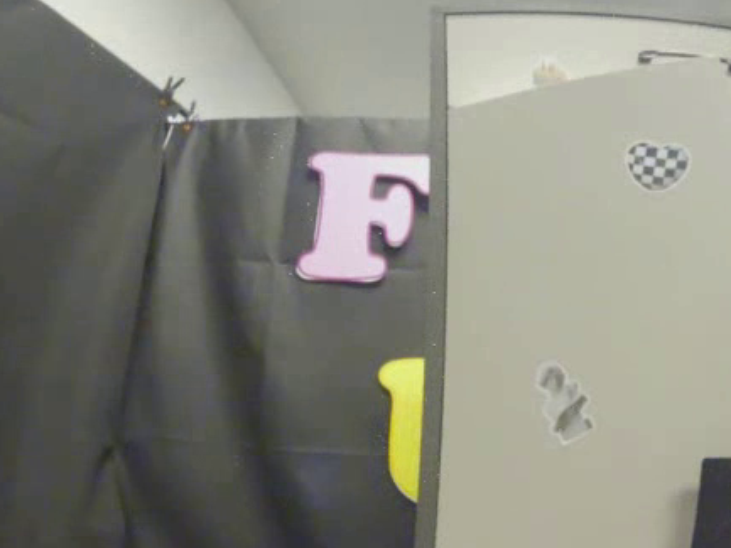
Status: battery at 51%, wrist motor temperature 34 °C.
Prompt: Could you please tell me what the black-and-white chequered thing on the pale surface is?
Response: It appears to be a heart-shaped sticker with a chequered pattern.

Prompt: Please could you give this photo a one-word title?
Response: Lettering

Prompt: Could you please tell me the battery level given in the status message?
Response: The battery level is 51%.

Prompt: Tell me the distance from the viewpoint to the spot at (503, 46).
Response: 21.6 inches

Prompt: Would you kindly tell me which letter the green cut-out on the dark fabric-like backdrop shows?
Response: There is no green letter in view; the fully recognisable letter is a pink F.

